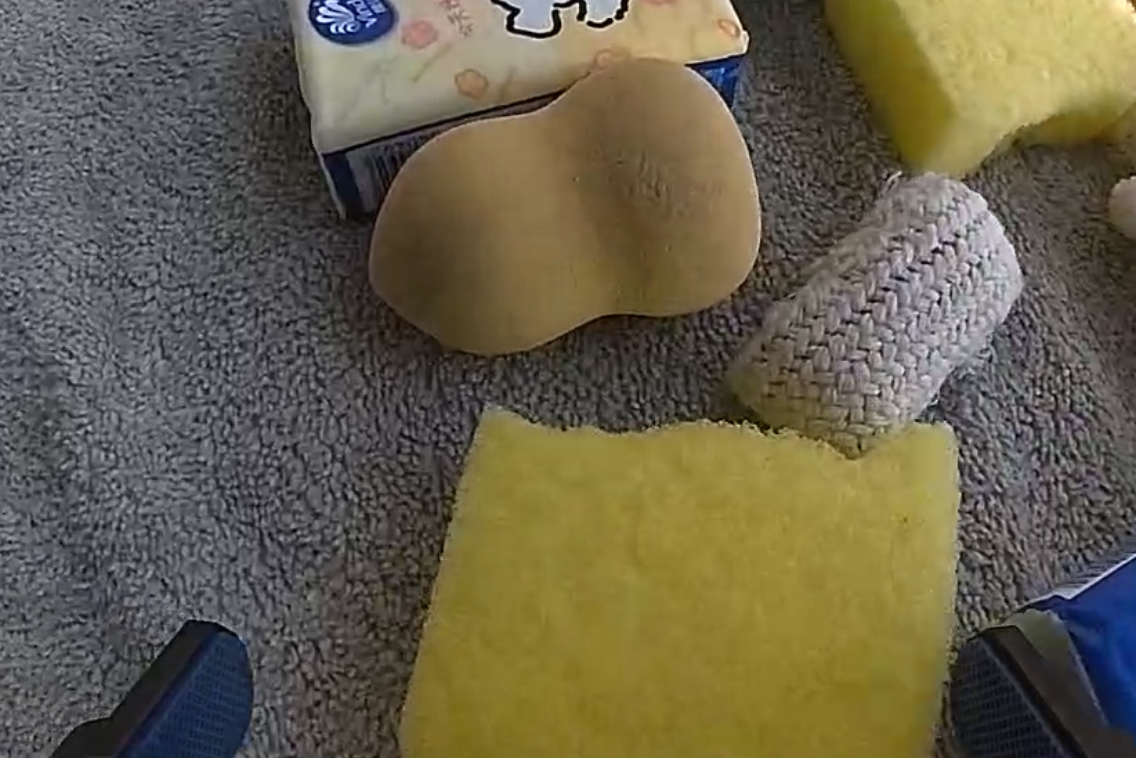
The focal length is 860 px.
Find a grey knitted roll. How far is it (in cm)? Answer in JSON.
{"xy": [882, 311], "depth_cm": 12.0}
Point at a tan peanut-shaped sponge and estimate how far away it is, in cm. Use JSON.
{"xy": [571, 208], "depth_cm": 11.7}
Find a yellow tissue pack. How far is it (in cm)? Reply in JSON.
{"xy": [509, 14], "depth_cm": 13.3}
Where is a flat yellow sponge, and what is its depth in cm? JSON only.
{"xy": [688, 657], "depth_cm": 9.7}
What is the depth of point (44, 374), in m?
0.134
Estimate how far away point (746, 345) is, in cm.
13.8
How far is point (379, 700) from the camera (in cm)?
11.8
